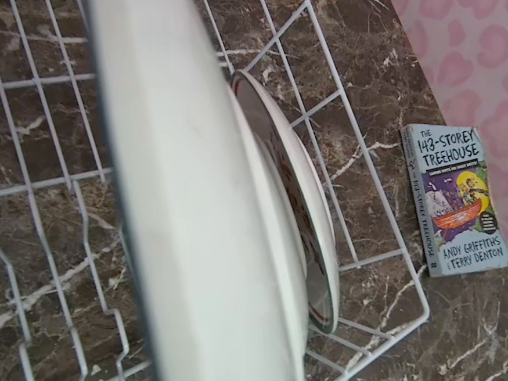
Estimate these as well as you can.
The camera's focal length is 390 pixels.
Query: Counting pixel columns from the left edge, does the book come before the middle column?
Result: no
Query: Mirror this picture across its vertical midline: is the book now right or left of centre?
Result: left
